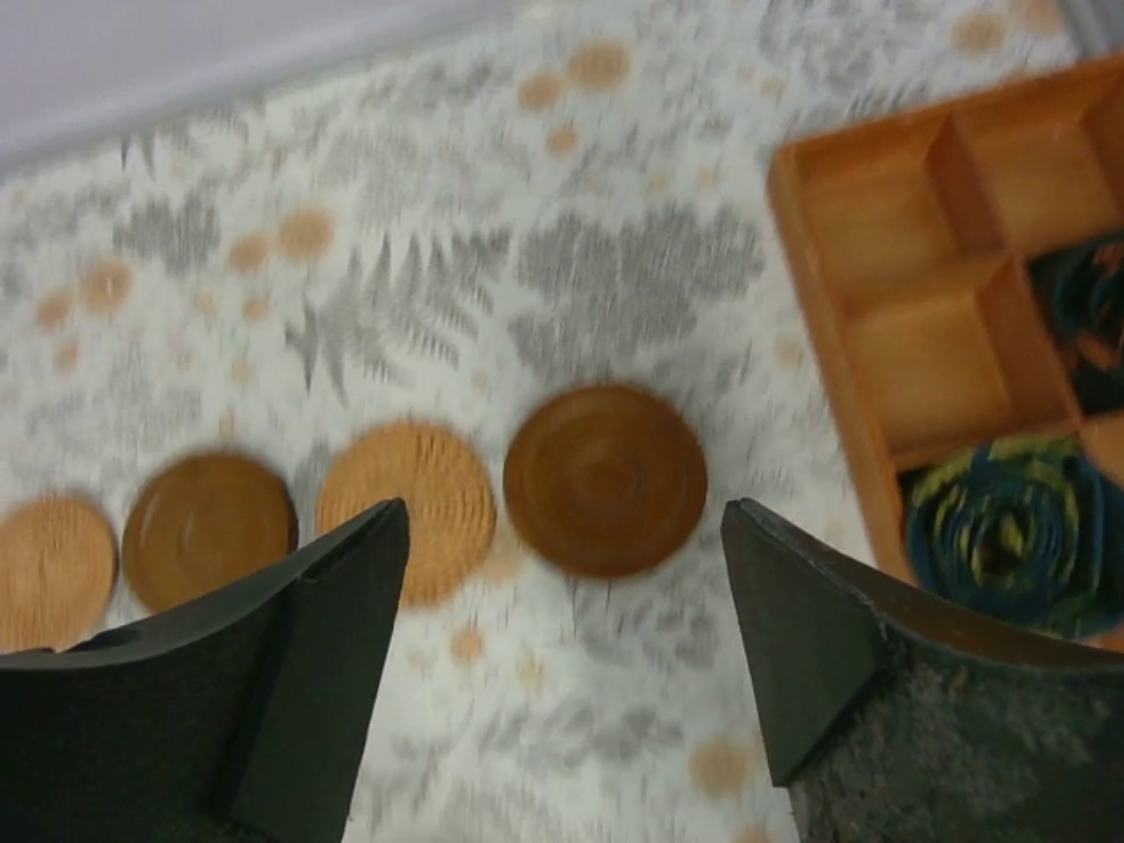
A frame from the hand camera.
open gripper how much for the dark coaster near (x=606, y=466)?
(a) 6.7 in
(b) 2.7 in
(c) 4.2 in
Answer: (c) 4.2 in
